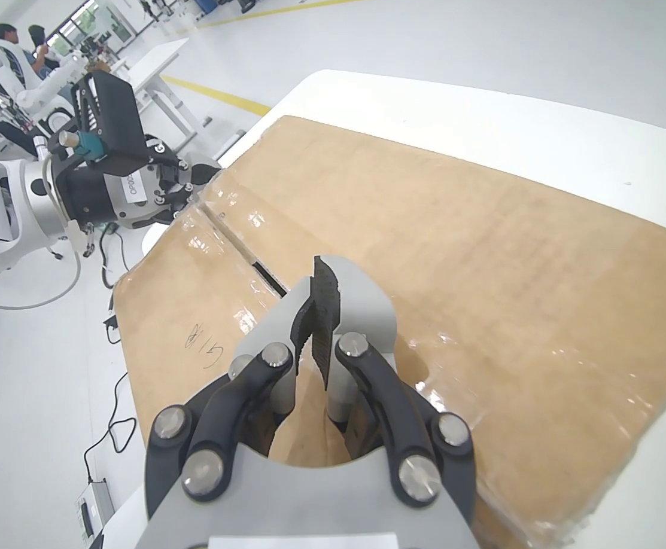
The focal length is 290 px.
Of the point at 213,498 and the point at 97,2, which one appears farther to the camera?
the point at 97,2

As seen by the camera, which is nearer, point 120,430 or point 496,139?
point 496,139

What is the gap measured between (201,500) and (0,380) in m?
3.026

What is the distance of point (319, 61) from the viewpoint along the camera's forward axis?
2023 mm

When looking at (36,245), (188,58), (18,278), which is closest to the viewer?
(36,245)

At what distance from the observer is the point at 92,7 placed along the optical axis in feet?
13.089

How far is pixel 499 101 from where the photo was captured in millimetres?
381

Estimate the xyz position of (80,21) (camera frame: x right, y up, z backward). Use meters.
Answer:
(-4.046, 4.094, -3.986)

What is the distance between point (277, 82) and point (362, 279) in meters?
2.532

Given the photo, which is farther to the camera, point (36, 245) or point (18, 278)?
point (18, 278)

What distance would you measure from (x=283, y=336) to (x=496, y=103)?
1.477 ft

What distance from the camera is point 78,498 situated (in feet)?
3.479

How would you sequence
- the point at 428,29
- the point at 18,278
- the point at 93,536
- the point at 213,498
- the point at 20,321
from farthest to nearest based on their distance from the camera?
the point at 18,278 → the point at 20,321 → the point at 428,29 → the point at 93,536 → the point at 213,498

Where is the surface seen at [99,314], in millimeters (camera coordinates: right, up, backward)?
(-1437, -248, -1628)

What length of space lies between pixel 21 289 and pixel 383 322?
355.0cm

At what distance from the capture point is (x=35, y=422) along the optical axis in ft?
4.603

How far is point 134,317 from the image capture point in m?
0.213

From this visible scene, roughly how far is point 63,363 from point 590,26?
325.4 cm

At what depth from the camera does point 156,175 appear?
0.286 m

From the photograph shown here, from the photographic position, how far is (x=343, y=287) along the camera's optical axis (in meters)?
0.102

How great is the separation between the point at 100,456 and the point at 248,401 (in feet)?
5.383

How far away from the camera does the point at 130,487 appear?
3.289 feet

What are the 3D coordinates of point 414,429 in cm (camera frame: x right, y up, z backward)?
(1.8, -3.6, -6.5)
